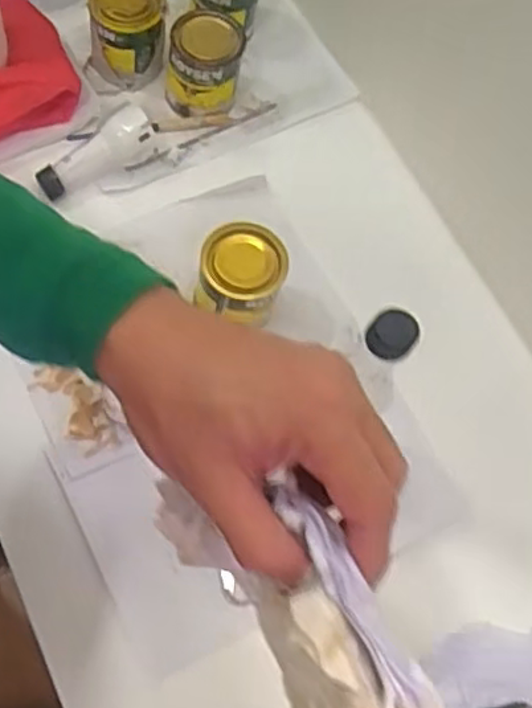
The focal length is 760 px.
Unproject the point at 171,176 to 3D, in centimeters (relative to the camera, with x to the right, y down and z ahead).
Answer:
(-9.8, -17.4, 74.4)

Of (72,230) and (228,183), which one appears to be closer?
(72,230)

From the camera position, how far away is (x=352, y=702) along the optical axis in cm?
28.9

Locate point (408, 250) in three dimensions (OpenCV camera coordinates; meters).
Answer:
(0.129, -0.097, 0.748)

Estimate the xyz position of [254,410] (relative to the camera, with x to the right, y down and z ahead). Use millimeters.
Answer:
(-6, 22, 296)

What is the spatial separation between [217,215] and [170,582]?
0.347 metres

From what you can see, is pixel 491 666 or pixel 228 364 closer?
pixel 228 364

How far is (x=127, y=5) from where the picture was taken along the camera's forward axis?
0.712 metres

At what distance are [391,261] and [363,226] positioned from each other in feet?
0.144

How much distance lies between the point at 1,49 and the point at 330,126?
1.094ft

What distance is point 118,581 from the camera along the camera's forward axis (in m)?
0.584

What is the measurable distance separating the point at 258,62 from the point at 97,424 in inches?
16.68

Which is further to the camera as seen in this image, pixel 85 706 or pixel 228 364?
pixel 85 706

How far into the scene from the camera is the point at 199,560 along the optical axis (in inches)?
16.54

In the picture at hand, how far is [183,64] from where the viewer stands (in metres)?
0.708

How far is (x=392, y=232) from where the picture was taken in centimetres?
75.1

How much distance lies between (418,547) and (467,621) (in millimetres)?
67

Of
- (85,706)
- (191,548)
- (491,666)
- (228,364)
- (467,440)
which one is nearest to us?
(228,364)

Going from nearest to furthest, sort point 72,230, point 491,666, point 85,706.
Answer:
point 72,230, point 85,706, point 491,666

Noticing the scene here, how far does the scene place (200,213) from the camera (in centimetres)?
72.8

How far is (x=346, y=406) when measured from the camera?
30.3cm

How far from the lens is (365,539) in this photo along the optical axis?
30.9 centimetres

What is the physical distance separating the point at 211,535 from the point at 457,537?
1.049 ft
